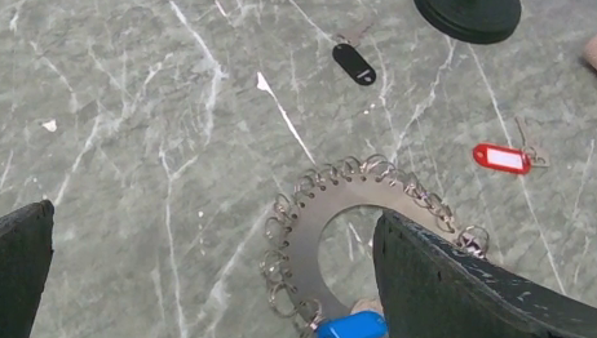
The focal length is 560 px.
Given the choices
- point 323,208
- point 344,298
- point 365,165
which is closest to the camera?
point 344,298

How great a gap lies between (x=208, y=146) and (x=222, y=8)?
0.513ft

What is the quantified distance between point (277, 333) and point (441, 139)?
0.223 m

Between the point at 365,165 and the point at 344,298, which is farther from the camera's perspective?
the point at 365,165

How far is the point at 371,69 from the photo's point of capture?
511mm

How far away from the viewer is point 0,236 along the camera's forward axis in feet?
0.364

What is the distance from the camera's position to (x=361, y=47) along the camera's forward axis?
52.7 cm

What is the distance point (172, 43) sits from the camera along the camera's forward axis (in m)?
0.479

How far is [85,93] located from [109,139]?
0.162ft

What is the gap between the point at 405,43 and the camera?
543mm

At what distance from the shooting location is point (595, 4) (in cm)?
64.1

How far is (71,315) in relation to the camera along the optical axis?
13.48 inches

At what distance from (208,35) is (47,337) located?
0.287m

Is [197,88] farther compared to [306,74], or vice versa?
[306,74]

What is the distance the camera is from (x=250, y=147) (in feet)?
1.444

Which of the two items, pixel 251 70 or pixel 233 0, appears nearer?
pixel 251 70

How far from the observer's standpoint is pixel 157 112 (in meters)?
0.437

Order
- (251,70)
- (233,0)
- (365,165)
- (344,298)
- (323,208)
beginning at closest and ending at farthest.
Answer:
1. (344,298)
2. (323,208)
3. (365,165)
4. (251,70)
5. (233,0)

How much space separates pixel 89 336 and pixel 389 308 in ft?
0.861

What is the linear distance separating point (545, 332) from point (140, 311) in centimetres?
31.8

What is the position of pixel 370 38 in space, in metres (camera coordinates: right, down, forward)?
(0.066, -0.124, 0.535)

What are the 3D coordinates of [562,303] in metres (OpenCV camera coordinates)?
(0.040, 0.021, 0.092)

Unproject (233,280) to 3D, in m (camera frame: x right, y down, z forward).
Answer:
(-0.045, 0.076, 0.380)
